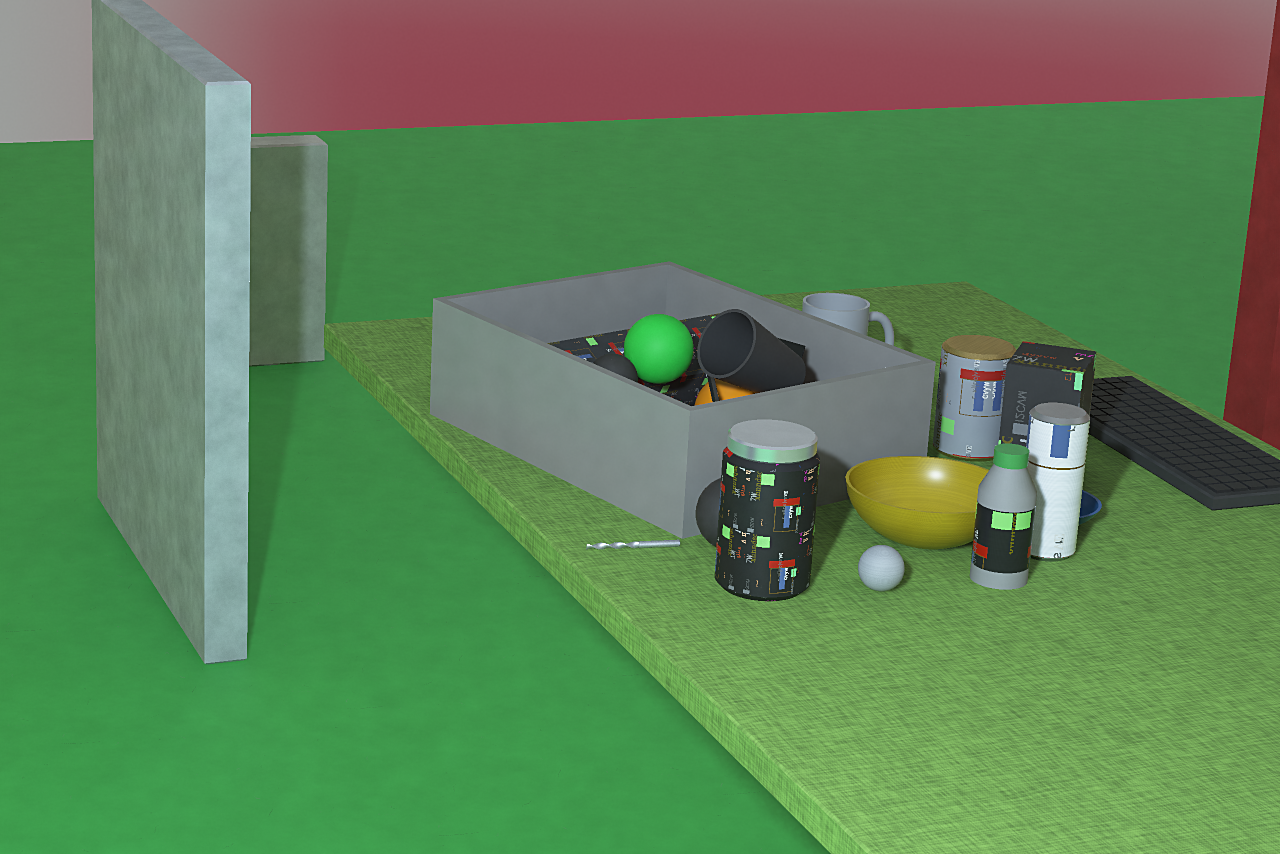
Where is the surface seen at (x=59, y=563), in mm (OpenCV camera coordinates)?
(-887, 209, 4111)

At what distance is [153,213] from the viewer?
151.54 inches

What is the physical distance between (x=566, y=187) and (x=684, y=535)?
4249mm

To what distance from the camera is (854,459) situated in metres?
2.507

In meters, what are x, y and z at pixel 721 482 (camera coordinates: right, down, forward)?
(0.069, 0.047, 2.266)

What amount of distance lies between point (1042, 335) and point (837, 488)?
652mm

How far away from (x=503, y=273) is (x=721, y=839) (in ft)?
8.596

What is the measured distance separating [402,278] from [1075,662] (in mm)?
3689

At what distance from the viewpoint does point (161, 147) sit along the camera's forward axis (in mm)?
3771

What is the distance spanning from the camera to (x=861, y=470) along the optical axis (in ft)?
8.073

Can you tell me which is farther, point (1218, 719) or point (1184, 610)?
point (1184, 610)

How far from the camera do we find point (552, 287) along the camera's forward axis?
2.730 meters

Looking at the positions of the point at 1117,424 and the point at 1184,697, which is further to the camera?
the point at 1117,424

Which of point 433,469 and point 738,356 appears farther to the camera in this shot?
point 433,469

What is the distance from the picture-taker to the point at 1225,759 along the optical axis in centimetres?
201.9

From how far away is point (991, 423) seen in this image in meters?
2.626

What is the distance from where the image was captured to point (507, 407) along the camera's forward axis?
2.580 m
